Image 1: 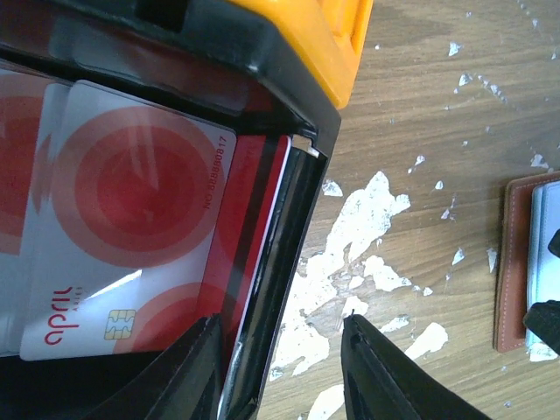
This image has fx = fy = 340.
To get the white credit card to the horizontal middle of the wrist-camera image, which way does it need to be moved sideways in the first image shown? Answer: right
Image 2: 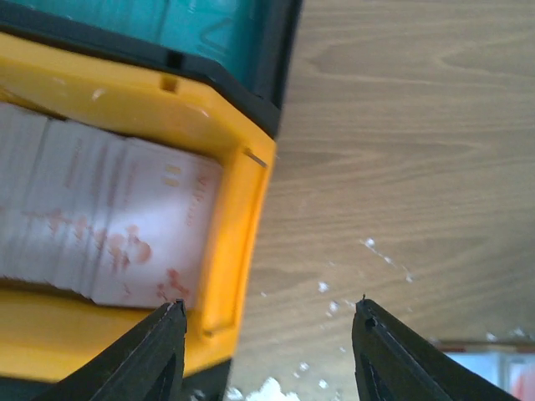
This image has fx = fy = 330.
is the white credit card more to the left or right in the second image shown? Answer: left
